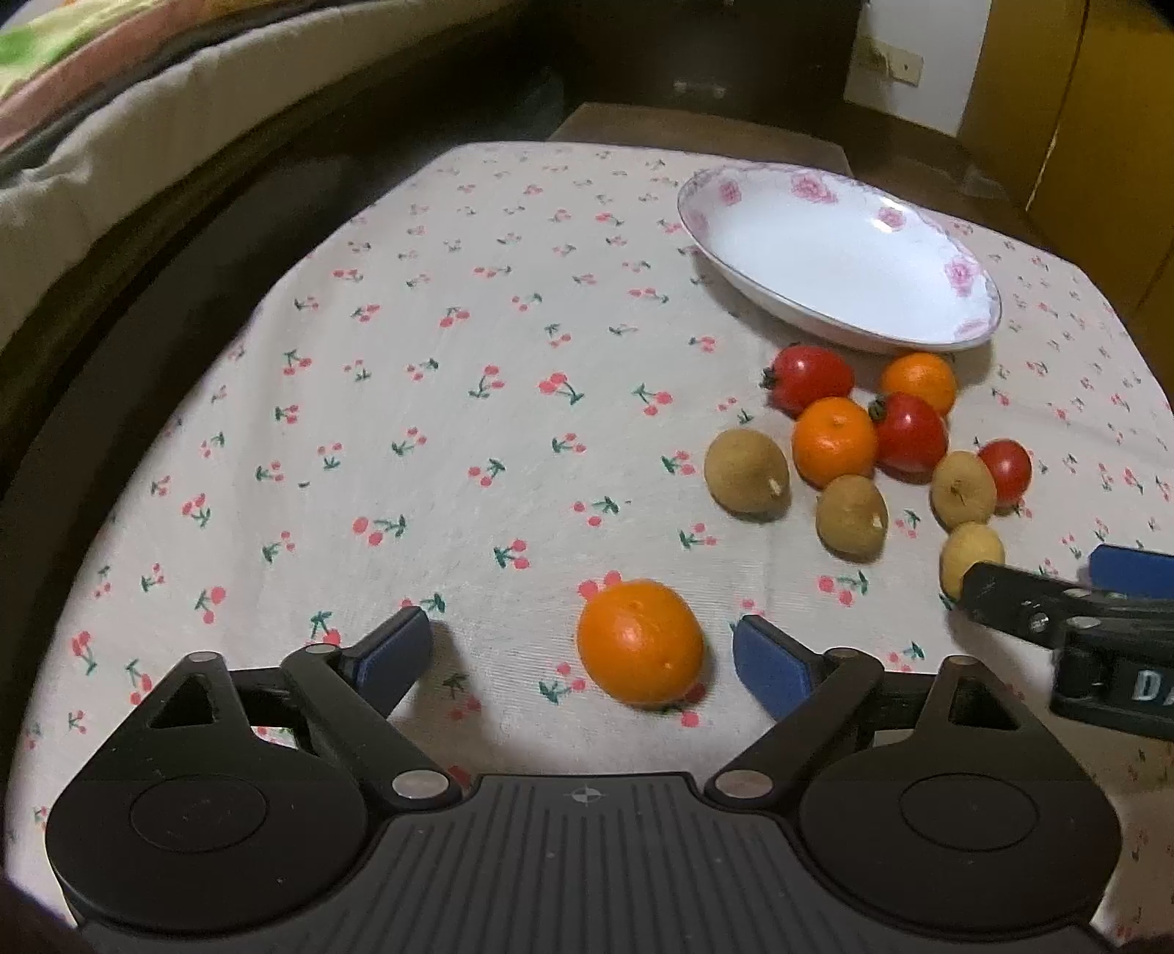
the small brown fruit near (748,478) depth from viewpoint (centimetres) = 17.2
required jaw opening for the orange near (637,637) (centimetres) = 3.1
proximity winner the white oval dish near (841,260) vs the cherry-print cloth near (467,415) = cherry-print cloth
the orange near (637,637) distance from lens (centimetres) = 13.2
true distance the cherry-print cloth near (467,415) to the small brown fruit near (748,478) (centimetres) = 10.8
